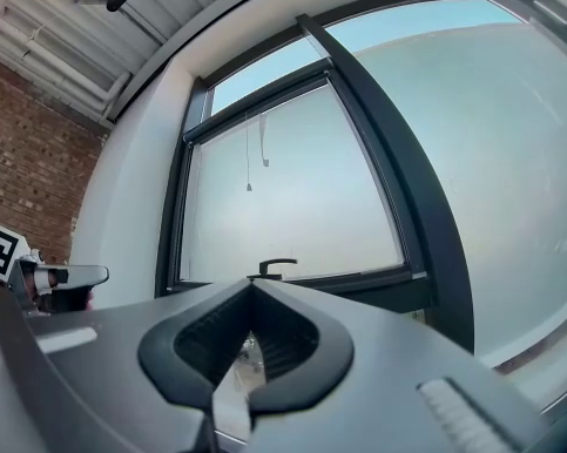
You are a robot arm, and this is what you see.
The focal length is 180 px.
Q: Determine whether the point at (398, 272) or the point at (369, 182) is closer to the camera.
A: Of the point at (398, 272) and the point at (369, 182), the shallower in depth is the point at (398, 272).
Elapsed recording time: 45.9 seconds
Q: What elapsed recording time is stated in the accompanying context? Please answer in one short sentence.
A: The stated elapsed recording time is 45.9 seconds.
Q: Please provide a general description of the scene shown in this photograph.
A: The photograph shows an indoor space with large, dark-framed windows whose lower panes appear pale and hazy, while blue sky is visible near the top. A section of brick wall and a white ceiling with exposed pipes can be seen on the left. The gripper's grey body and dark fingers occupy the foreground.
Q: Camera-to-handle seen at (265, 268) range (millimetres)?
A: The distance between the camera and the handle seen at (265, 268) comes out to 539 mm.
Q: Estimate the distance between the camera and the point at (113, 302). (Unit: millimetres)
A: The point at (113, 302) sits 436 mm from the camera.
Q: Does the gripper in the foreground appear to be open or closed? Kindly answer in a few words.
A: It appears closed.
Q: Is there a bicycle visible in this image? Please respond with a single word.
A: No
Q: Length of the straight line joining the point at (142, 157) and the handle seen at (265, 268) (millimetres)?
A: In the real scene, the point at (142, 157) and the handle seen at (265, 268) are separated by 710 mm, point to point.
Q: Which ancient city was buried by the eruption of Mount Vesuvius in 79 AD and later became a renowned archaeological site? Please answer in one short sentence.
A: The ancient Roman city of Pompeii was buried by the eruption.
